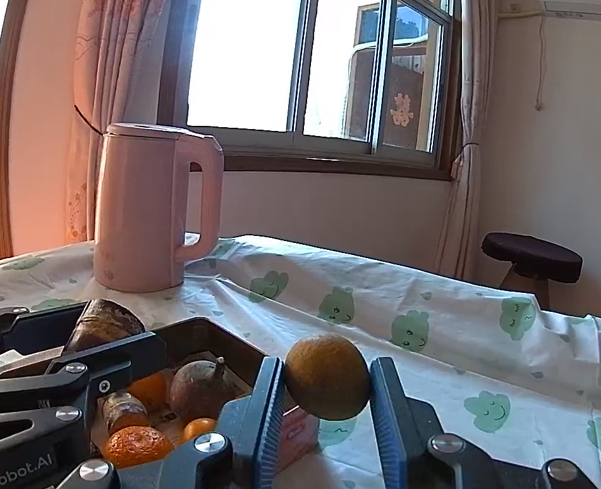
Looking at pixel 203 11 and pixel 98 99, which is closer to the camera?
pixel 98 99

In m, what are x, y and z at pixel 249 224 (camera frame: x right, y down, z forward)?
(-0.194, -0.077, 1.468)

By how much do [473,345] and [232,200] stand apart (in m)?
1.15

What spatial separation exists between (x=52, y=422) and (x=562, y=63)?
2.78 metres

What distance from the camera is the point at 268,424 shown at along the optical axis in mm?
87

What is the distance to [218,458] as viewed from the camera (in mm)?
71

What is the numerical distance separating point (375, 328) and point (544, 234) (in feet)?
7.31

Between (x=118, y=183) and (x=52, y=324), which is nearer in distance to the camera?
(x=52, y=324)

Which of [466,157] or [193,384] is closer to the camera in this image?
[193,384]

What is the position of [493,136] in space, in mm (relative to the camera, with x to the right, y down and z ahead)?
(1285, -749, 2319)

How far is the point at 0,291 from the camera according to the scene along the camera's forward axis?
1.295 feet

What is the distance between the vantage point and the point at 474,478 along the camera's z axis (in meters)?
0.06

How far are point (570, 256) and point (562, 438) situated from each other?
1.92m

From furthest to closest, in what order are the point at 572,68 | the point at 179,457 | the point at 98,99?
the point at 572,68 > the point at 98,99 > the point at 179,457

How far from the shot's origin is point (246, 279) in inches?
20.11

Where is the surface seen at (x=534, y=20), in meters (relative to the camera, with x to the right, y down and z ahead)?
(1.539, -1.553, 1.951)

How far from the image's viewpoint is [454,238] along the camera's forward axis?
2273 mm

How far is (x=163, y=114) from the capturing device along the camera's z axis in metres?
1.16

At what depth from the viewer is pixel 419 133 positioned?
2.23 m

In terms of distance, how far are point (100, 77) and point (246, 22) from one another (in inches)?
26.93

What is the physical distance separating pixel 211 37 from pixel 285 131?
1.636 feet

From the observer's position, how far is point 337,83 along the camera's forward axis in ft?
5.68

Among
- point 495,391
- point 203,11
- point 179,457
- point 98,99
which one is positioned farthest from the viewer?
point 203,11
